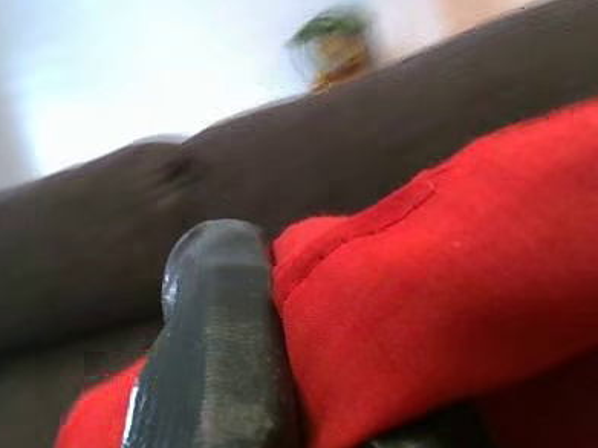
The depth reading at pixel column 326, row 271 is 6.4 cm.
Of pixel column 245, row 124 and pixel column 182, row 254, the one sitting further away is pixel column 245, row 124.
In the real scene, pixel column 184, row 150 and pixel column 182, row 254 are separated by 72.5 cm, point to point.
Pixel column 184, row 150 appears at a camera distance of 78.7 cm.
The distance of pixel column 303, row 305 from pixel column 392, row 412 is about 1.3 cm.
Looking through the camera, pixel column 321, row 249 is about 6.7 cm away.
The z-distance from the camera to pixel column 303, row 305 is 6.2 cm.
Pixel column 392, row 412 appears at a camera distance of 5.5 cm.
